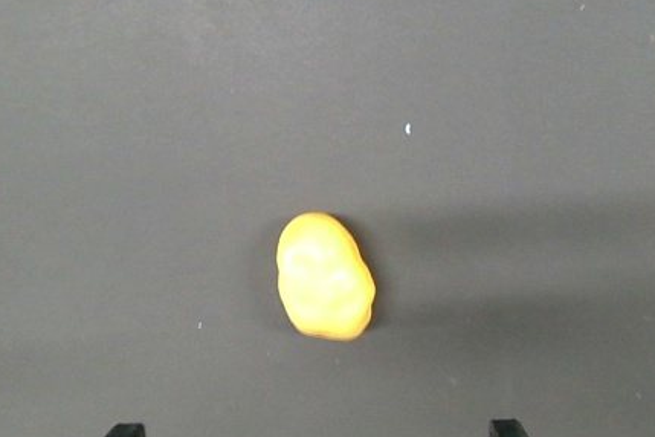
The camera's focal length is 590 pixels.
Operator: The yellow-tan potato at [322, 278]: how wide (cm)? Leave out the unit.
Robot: 6.7
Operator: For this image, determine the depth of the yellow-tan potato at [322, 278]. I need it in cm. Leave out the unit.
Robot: 40.5
